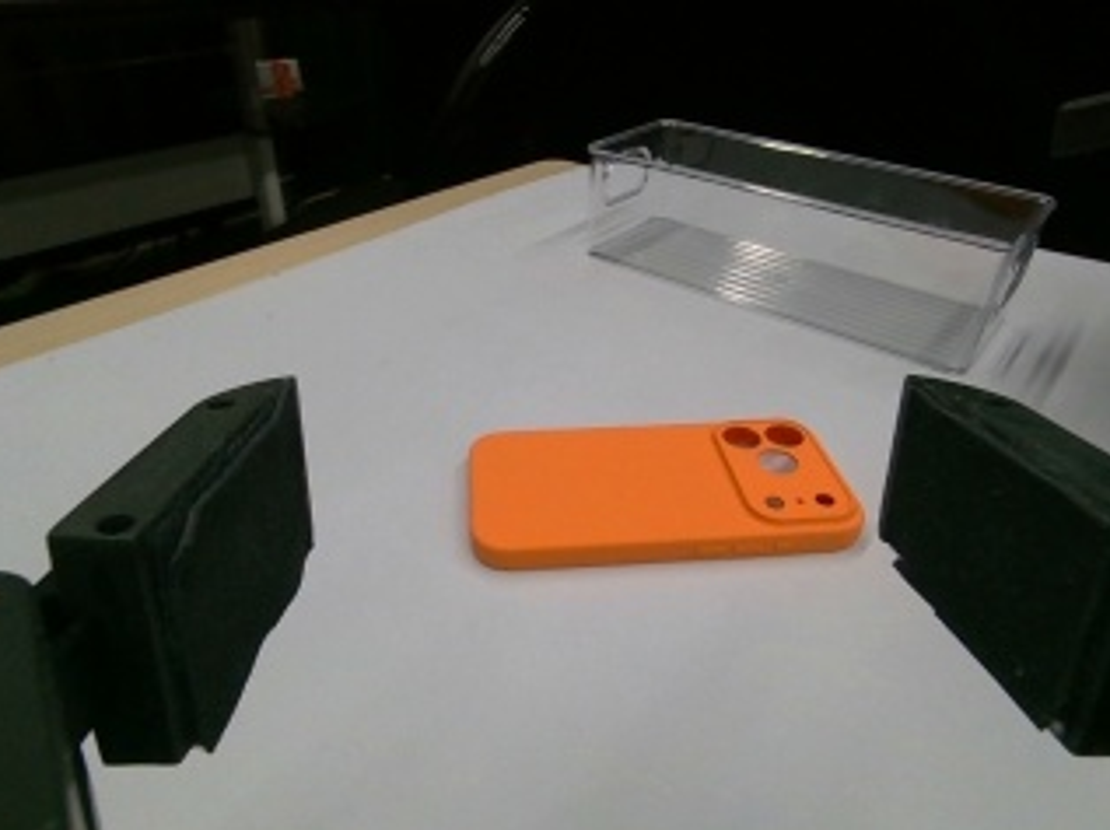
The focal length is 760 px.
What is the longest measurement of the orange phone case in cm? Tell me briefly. 15.1 cm.
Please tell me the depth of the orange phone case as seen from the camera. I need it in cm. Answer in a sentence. It's about 30.3 cm away.
